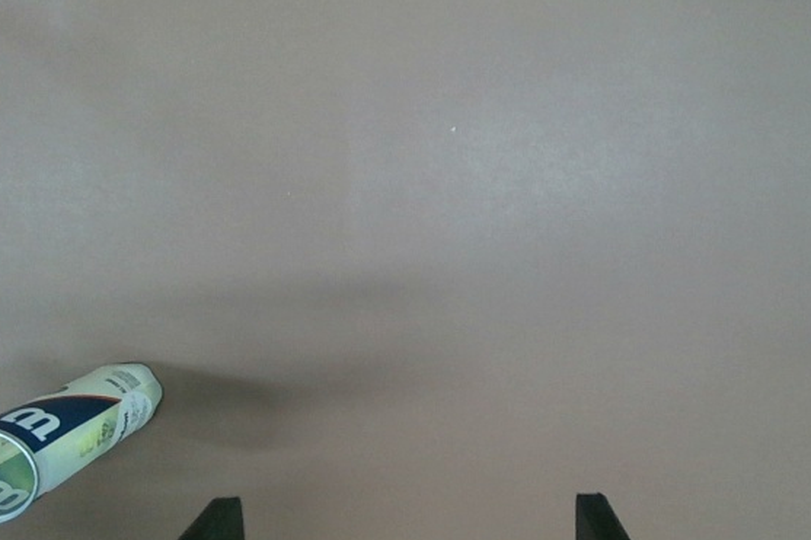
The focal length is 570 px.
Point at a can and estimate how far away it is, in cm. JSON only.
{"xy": [67, 422], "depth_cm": 47.0}
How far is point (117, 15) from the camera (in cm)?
56.1
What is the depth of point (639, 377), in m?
0.624
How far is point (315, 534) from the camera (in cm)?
64.5
